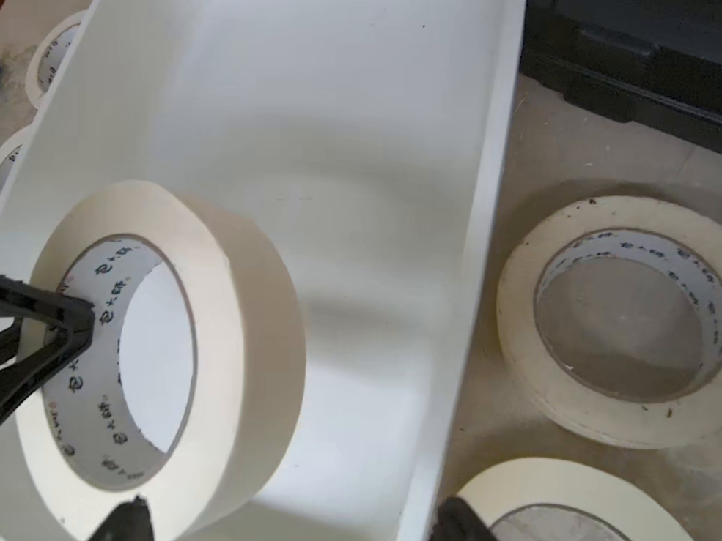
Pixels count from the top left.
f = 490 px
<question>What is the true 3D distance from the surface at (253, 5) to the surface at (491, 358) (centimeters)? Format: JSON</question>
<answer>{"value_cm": 35.4}</answer>
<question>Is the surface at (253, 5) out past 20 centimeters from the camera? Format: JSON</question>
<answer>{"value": true}</answer>
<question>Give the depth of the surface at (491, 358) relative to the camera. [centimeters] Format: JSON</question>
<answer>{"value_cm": 30.3}</answer>
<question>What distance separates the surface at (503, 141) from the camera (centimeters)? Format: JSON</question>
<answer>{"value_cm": 24.2}</answer>
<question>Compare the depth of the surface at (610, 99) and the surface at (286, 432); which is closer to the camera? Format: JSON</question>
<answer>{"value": "surface at (286, 432)"}</answer>
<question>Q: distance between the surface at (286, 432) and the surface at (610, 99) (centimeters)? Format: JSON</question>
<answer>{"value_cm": 25.9}</answer>
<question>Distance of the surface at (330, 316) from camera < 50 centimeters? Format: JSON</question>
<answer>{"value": true}</answer>
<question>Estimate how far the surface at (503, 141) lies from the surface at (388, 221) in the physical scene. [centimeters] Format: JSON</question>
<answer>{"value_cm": 11.2}</answer>
